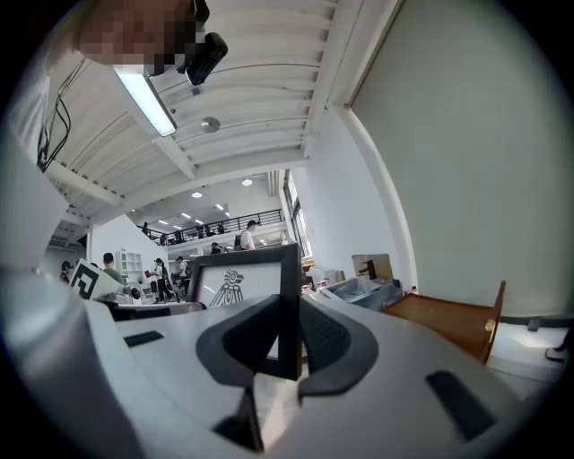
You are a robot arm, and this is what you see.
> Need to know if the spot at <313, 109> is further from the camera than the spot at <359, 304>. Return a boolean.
True
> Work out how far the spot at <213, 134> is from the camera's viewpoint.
4.9 feet
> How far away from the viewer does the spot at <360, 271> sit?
3.5 feet
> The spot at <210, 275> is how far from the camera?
0.5 feet
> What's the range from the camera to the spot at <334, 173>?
5.2 feet
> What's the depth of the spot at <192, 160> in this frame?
5.8 feet
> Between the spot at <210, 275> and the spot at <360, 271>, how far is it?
3.9 feet
